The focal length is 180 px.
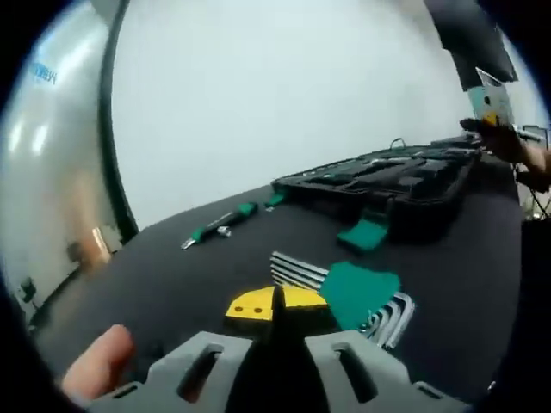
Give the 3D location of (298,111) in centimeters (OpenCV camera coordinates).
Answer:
(7.8, -37.9, 65.7)

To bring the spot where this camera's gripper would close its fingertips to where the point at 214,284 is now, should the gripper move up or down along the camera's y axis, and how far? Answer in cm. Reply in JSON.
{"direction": "down", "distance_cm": 2.3}

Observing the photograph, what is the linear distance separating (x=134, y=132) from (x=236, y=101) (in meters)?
0.400

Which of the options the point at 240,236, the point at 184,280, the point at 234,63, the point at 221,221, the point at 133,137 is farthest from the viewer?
the point at 234,63

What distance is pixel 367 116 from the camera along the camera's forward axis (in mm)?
769

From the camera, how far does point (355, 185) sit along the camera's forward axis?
209mm

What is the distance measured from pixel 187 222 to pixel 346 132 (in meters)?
0.736

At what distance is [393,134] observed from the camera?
85.2 cm

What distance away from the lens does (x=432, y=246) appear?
0.359 ft

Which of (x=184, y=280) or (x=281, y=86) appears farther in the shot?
(x=281, y=86)

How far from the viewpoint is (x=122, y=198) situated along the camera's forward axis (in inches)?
18.83

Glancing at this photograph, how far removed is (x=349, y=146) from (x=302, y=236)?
70.7 cm

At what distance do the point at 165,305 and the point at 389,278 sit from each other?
185mm

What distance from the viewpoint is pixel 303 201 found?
30.2 cm

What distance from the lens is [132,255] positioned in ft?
0.887

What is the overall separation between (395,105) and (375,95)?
19.4 cm

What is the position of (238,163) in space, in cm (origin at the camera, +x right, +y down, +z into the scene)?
(-14.5, -15.2, 62.2)

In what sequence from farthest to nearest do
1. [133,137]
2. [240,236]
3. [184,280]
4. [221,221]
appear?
[133,137], [221,221], [240,236], [184,280]

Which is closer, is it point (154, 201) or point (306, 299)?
point (306, 299)

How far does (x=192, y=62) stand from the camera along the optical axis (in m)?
0.478

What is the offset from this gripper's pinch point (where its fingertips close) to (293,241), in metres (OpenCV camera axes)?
(0.018, -0.012, 0.074)

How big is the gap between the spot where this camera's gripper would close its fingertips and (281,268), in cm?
2.5

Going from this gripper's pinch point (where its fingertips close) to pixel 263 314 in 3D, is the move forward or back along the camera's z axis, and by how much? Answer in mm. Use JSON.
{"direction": "back", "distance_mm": 55}

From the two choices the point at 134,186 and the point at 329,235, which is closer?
the point at 329,235

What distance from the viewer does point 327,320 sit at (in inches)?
2.59

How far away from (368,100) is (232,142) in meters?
0.729

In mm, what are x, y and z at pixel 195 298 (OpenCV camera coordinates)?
(-75, 82, 135)
